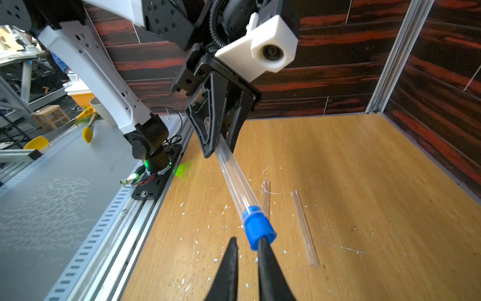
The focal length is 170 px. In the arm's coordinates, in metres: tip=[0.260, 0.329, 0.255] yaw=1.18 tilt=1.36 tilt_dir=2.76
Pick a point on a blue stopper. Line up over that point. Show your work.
Blue stopper: at (256, 226)
Going straight down, the gripper lands at: (244, 245)
Error right in the picture ≈ 0.007 m
Error up in the picture ≈ 0.006 m
Picture right, in the arm's axes = (cos(yaw), sin(yaw)) = (cos(1.18), sin(1.18)) = (0.381, 0.925)
Picture up, in the arm's axes = (-sin(yaw), cos(yaw)) = (-0.925, 0.381)
Move = error right × picture right + error up × picture up = 0.007 × (0.381, 0.925) + 0.006 × (-0.925, 0.381) = (-0.003, 0.009) m
New position = tip + move = (0.260, 0.329) + (-0.003, 0.009) = (0.257, 0.338) m
Length of the move = √((-0.003)² + 0.009²) = 0.009 m
Lined up before the move (within 0.02 m)? 0.009 < 0.02, so yes
